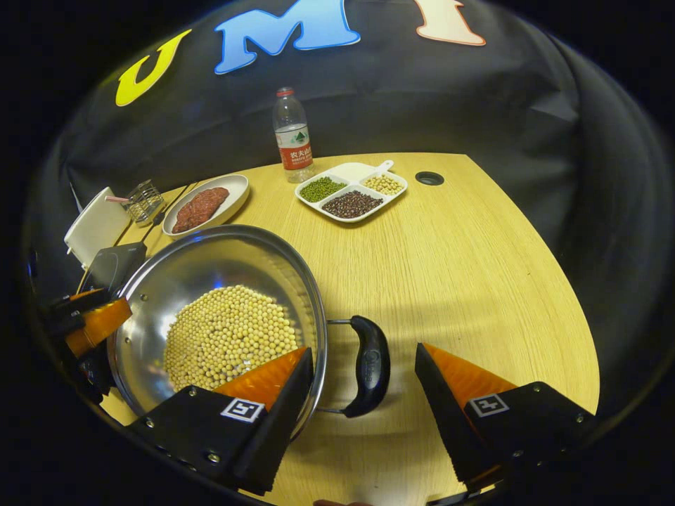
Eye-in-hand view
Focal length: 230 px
The pot located at (209, 260) closer than the spot at (476, 171)? Write 1 for yes and 0 for no. 1
I need to know which of the spot at (459, 199) and the spot at (406, 315) is farther from the camera. Reply in plain English. From the camera's viewpoint, the farther of the spot at (459, 199) and the spot at (406, 315) is the spot at (459, 199).
Let me know the depth of the spot at (289, 350). Report lengths in inches. Reply in plain English. In camera coordinates, the spot at (289, 350) has a depth of 7.4 inches.
Straight-line distance, the spot at (476, 171) to the pot located at (209, 260)? Report lengths in inches. Reply in plain English. The spot at (476, 171) and the pot located at (209, 260) sit about 20.2 inches from each other.
Which one is farther, camera-wise: the spot at (442, 377) or the spot at (182, 256)? Reply in plain English. Looking at the spot at (442, 377) and the spot at (182, 256), the one further back is the spot at (182, 256).
What's the distance between the spot at (442, 377) and the spot at (289, 350)? Report lengths in inches. Reply in plain English. The spot at (442, 377) and the spot at (289, 350) sit about 5.5 inches from each other.
